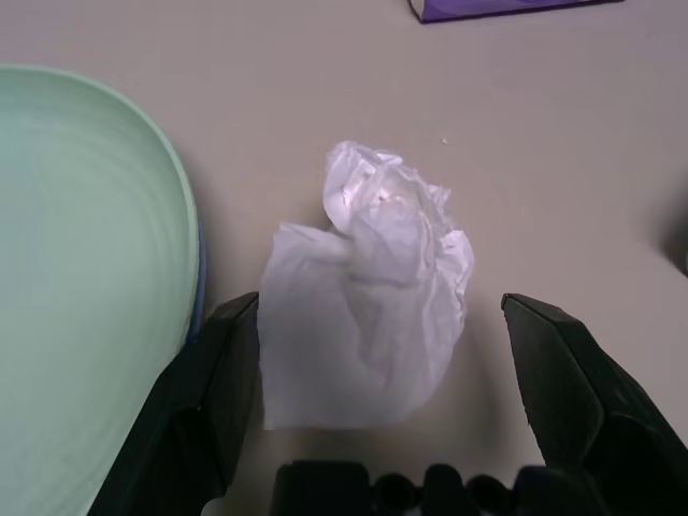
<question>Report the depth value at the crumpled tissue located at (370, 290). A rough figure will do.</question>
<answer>It's roughly 4 inches from the lens.</answer>
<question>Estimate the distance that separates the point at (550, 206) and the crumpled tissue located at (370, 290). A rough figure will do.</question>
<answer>The distance is about 4 inches.</answer>
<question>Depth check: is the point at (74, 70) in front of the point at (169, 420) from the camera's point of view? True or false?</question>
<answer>false</answer>
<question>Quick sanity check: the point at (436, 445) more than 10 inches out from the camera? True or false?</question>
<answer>false</answer>
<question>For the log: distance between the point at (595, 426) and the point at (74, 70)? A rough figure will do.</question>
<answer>~10 inches</answer>
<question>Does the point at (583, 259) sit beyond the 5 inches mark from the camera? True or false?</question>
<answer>true</answer>
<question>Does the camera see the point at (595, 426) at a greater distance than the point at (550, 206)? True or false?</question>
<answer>false</answer>
